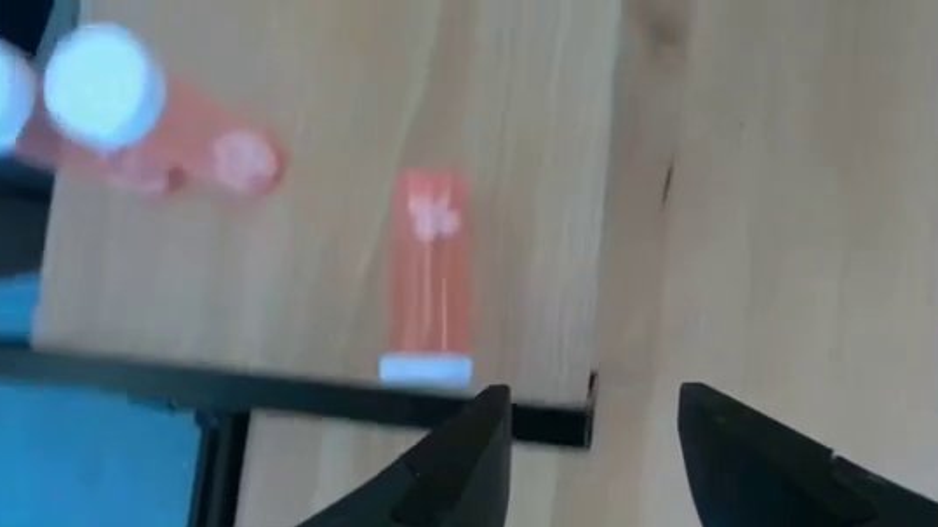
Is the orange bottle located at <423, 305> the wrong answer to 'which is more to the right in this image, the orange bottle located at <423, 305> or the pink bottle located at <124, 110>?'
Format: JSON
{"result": "no"}
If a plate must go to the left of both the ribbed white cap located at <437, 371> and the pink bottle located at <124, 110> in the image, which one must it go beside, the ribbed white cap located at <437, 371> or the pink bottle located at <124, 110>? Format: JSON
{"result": "the pink bottle"}
